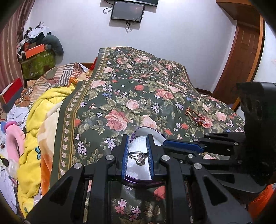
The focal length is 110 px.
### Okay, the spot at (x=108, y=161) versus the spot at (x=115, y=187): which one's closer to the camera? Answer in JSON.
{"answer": "spot at (x=108, y=161)"}

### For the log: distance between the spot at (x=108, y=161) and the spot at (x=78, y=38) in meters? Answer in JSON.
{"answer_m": 1.658}

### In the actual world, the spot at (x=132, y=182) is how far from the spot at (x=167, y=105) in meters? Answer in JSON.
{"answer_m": 0.212}

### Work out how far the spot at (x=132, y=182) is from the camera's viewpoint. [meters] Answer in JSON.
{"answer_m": 0.116}

